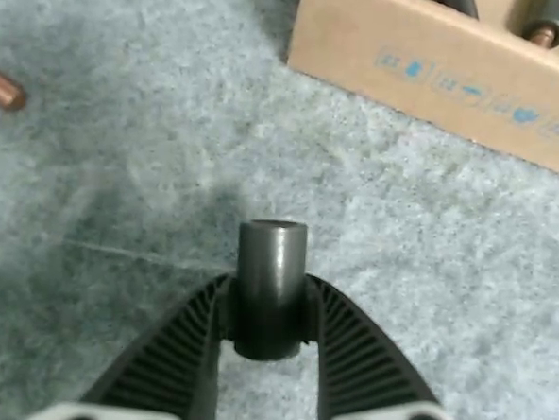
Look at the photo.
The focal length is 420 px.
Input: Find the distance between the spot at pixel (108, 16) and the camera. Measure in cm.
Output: around 17.2 cm
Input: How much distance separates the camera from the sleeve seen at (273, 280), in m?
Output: around 0.116 m
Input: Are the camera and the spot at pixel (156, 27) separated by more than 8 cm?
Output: yes
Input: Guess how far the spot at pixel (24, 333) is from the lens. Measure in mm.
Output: around 134 mm
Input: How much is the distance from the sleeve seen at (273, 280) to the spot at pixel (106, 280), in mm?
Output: around 61 mm
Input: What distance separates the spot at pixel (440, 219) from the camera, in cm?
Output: around 16.4 cm
